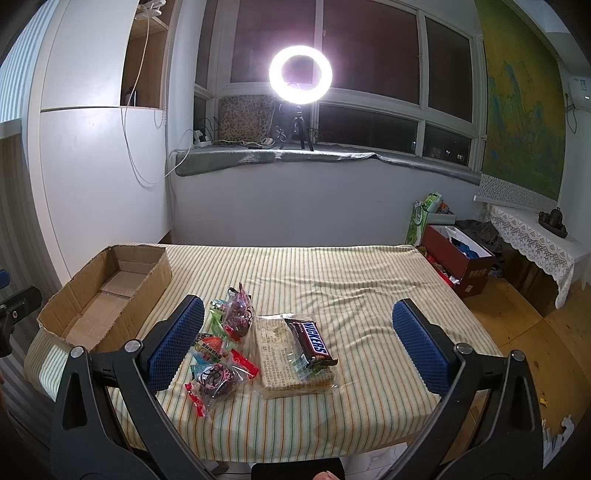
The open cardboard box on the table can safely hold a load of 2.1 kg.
**By how much does the camera's distance to the red box at (458, 262) exceed its distance to the table at (369, 288)? [centimetres]**
25.7 cm.

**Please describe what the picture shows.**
Two black gripper arms with blue pads face a table covered by a striped cloth, on which an open cardboard box and several packaged snacks rest, with a lit ring light by the window behind.

**depth of the surface at (203, 264)
[centimetres]**
43.9 cm.

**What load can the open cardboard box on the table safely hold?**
The open cardboard box can safely hold a load of 2.1 kg.

**Need the farther of the surface at (269, 259) and the surface at (270, 215) from the camera.**
The surface at (270, 215).

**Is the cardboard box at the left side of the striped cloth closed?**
No, it is open.

**Measure the surface at (269, 259) to the table at (369, 288), straight line. [centimetres]**
21.1 cm.

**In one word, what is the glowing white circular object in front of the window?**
Light

